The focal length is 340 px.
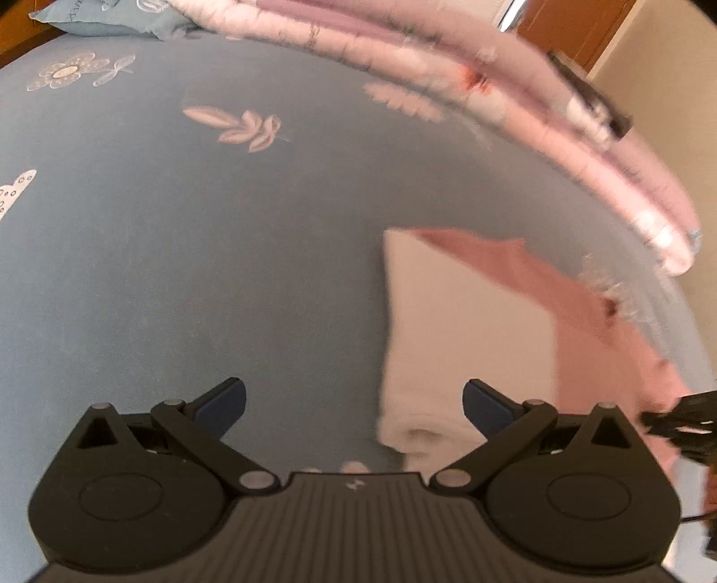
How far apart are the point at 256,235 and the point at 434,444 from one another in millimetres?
200

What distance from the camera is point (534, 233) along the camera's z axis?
40.9 cm

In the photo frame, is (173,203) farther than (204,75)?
No

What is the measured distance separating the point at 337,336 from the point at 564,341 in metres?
0.239

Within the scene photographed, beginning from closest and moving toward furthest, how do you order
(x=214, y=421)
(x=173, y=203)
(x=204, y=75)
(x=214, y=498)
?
1. (x=214, y=498)
2. (x=214, y=421)
3. (x=173, y=203)
4. (x=204, y=75)

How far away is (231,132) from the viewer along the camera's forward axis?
31.3cm

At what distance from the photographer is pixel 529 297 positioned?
1.005ft

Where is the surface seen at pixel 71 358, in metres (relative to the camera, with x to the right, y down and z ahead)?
(-0.180, 0.035, 0.153)

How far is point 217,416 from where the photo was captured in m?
0.113

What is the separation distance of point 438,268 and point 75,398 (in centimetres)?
28.7

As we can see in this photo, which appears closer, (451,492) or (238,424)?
(451,492)

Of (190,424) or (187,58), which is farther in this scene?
(187,58)

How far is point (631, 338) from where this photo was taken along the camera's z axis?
368mm

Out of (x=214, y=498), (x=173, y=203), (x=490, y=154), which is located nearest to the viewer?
(x=214, y=498)

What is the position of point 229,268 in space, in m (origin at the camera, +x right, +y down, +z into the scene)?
(-0.091, -0.024, 0.227)

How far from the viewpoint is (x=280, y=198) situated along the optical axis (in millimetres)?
281

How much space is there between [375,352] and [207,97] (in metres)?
0.377

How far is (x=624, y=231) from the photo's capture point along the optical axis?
62.6 cm

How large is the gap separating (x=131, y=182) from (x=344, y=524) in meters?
0.310

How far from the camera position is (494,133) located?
580mm

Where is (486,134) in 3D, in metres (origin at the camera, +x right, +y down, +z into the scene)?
(0.250, -0.323, 0.555)

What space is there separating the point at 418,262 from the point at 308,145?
7.36 inches

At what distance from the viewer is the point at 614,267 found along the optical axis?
1.576 feet
